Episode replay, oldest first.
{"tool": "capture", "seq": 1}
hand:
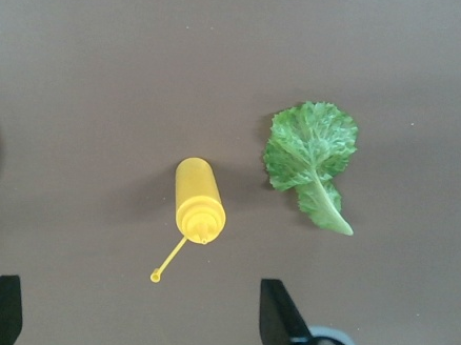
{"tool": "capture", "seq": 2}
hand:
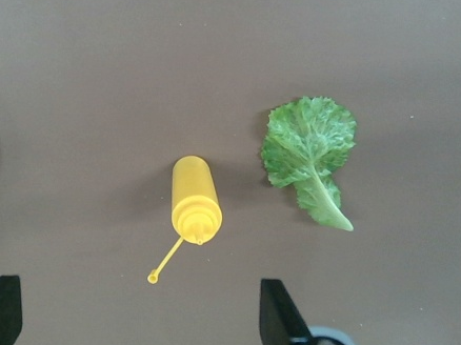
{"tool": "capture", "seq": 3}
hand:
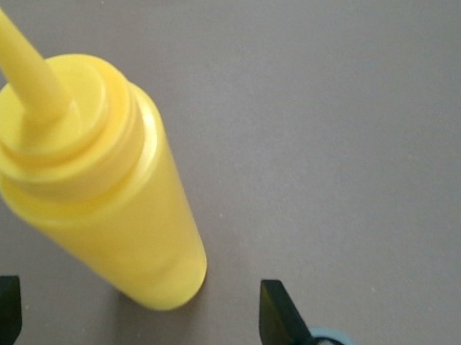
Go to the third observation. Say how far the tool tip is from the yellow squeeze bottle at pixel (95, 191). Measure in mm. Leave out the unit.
85
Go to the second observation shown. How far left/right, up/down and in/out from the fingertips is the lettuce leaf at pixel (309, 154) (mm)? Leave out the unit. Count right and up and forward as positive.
(181, 4, 326)
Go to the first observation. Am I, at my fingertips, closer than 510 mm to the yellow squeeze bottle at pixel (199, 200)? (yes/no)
Yes
